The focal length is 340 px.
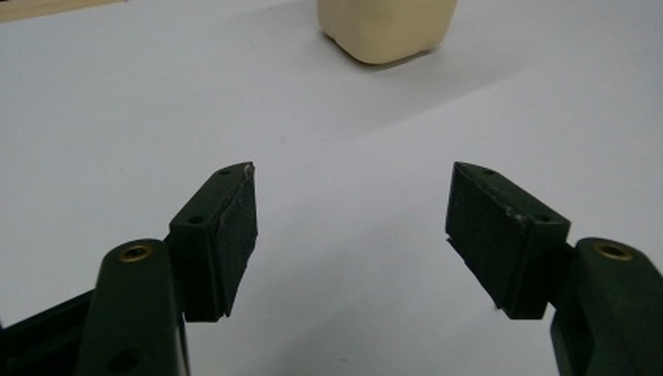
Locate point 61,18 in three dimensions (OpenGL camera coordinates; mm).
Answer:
(-221, 139, -276)

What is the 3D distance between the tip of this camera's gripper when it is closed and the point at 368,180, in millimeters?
78

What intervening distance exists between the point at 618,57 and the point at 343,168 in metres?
0.262

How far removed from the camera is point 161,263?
68 mm

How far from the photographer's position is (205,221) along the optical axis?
2.89 inches

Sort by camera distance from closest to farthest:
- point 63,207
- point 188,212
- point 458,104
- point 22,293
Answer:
1. point 188,212
2. point 22,293
3. point 63,207
4. point 458,104

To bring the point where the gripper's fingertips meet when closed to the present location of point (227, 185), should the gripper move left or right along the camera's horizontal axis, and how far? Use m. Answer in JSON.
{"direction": "left", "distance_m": 0.033}

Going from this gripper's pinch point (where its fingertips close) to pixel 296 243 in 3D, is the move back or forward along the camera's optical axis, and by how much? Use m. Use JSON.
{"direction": "forward", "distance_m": 0.051}

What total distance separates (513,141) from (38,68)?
0.319m

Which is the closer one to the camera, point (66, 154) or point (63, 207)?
point (63, 207)

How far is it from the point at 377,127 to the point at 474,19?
180mm

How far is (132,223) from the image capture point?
16.1 cm

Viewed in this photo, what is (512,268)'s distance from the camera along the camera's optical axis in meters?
0.078

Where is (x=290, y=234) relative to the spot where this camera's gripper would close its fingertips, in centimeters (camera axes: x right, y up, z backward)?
(-2.4, -2.6, -5.4)

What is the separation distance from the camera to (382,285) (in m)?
0.147

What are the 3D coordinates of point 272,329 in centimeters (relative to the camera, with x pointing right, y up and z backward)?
(-2.3, -5.6, -13.4)

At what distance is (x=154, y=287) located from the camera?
0.201 ft

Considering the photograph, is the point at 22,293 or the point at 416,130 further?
the point at 416,130

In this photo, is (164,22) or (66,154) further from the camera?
(164,22)

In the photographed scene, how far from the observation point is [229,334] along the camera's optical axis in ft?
0.434

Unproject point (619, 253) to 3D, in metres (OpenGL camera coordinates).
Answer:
(0.059, -0.013, -0.069)

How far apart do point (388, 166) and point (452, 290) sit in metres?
0.074

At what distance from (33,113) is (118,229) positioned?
0.113 meters

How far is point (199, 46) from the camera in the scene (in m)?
0.259

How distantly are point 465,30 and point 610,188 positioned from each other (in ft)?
0.578

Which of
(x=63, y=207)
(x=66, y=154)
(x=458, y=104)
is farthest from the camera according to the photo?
(x=458, y=104)

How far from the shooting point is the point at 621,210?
179 mm
